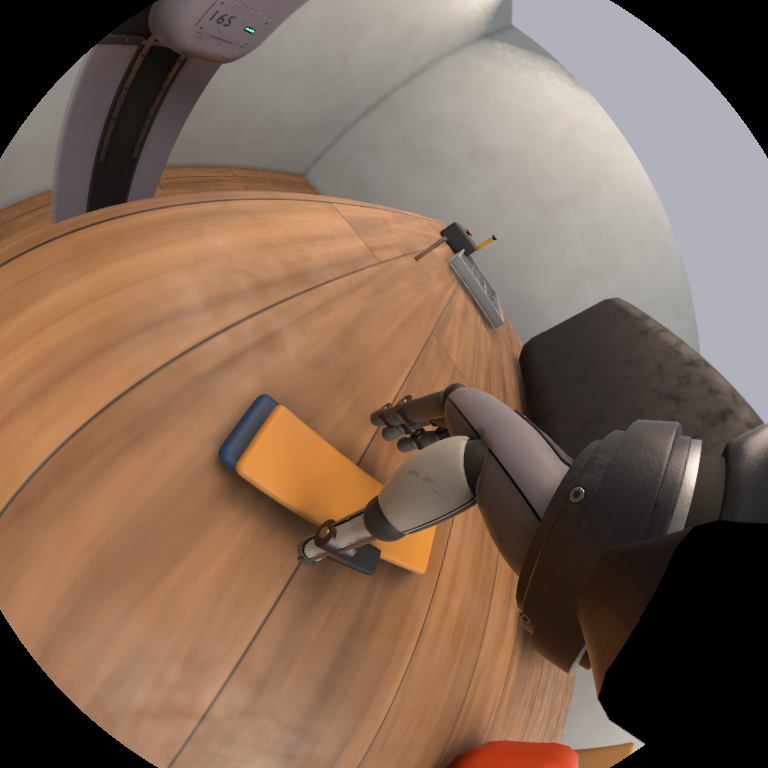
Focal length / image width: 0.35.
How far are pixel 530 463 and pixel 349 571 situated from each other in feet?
0.466

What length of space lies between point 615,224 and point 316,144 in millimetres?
2590

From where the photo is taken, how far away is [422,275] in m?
0.500

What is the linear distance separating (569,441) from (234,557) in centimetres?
58.6

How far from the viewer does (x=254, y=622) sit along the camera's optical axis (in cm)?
8.6

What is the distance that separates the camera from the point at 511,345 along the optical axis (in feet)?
3.554

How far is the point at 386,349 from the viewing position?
0.925 feet

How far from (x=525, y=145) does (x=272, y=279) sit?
2.369m

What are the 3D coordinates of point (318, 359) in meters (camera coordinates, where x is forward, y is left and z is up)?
(0.202, 0.051, 0.019)

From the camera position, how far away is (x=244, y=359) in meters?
0.153

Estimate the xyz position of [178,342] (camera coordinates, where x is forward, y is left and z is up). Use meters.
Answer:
(0.121, 0.117, 0.024)

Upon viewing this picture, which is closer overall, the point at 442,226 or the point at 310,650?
the point at 310,650

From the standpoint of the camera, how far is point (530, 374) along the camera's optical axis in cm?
77.9

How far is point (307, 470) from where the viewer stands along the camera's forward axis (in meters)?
0.131

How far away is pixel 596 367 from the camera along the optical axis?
0.551 metres

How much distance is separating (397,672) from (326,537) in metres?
0.158

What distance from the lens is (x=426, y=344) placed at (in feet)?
1.201

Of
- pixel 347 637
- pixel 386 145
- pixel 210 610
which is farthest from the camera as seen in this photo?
pixel 386 145

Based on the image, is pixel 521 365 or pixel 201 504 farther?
pixel 521 365

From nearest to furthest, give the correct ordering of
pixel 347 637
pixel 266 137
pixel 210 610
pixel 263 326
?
pixel 210 610 → pixel 347 637 → pixel 263 326 → pixel 266 137

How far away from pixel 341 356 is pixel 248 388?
0.303ft

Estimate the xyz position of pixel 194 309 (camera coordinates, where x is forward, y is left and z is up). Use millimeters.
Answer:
(135, 119, 47)
